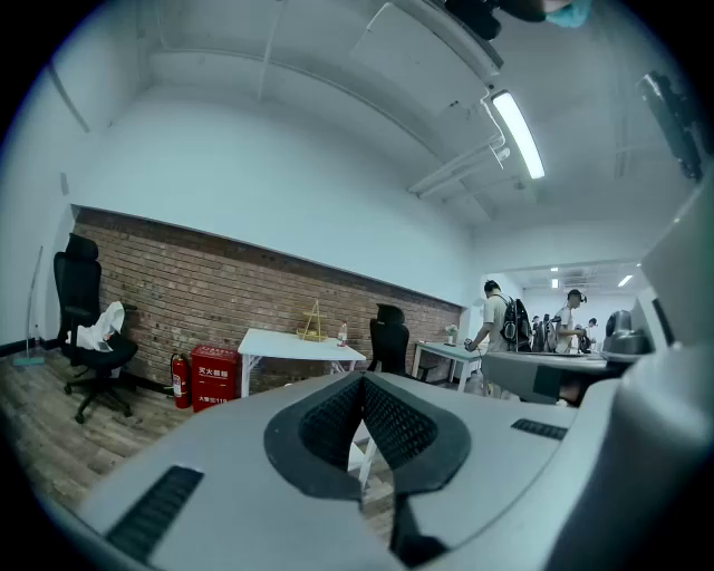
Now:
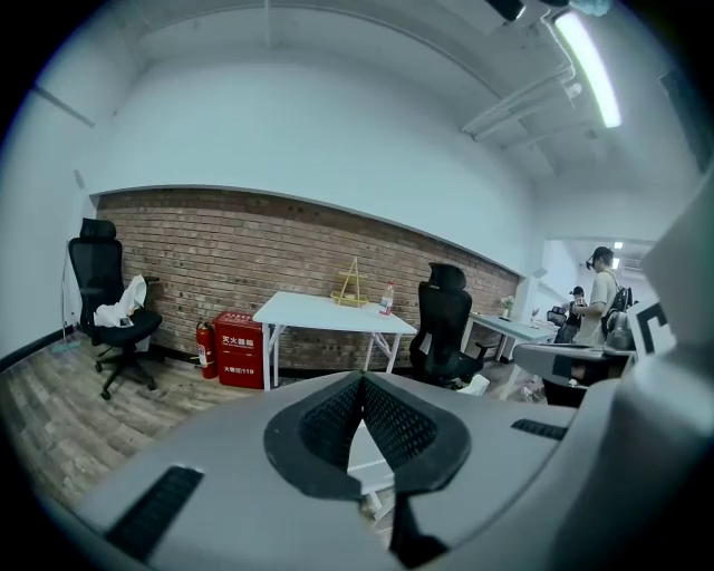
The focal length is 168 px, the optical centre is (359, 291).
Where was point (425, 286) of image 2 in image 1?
[375, 322]
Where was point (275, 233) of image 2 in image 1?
[249, 277]
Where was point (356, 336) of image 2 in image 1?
[318, 366]
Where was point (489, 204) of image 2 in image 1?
[429, 251]
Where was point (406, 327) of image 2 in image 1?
[360, 357]
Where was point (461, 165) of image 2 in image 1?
[405, 221]
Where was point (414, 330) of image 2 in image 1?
[366, 359]
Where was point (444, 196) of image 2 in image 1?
[390, 248]
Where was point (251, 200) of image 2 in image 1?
[230, 246]
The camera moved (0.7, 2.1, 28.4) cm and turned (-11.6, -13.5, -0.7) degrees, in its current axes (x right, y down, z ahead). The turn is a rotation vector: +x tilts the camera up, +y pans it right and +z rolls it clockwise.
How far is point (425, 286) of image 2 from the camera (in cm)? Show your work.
Match in image 1: (375, 322)
Lens distortion: small
Without the rotation = (375, 322) rotated by (11.6, 13.5, 0.7) degrees = (416, 289)
Disparity in x = 416 - 425 = -9 px, too small to triangulate
Estimated depth: about 123.8 cm
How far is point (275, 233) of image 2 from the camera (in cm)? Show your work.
Match in image 1: (249, 277)
Lens distortion: too large to triangulate
Estimated depth: about 110.4 cm
